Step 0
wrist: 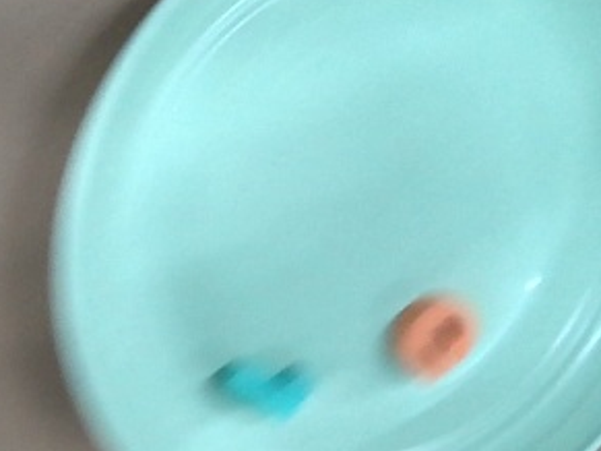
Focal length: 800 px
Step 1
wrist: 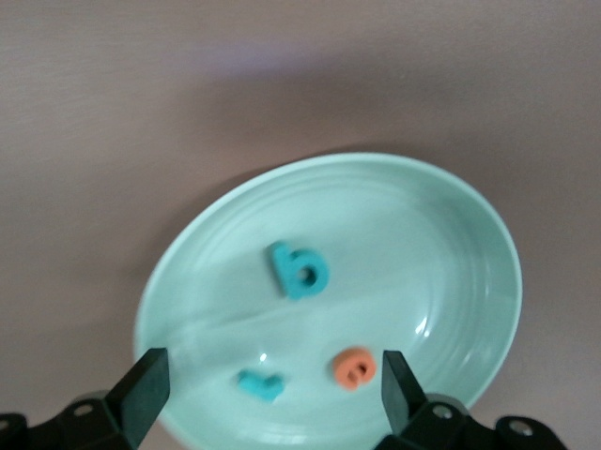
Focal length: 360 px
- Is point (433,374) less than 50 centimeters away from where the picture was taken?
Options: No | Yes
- Yes
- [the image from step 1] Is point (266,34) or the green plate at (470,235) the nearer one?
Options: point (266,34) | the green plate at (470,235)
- point (266,34)
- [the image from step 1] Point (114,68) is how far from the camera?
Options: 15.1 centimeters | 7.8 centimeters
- 15.1 centimeters
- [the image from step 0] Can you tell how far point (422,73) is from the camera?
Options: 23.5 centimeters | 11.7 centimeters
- 23.5 centimeters
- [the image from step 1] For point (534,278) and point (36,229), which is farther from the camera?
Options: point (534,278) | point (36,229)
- point (534,278)
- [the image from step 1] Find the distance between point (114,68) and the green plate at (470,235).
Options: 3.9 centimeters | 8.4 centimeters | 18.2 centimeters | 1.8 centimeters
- 18.2 centimeters
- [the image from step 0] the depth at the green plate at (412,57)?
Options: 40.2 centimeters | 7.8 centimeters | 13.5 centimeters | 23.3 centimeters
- 23.3 centimeters
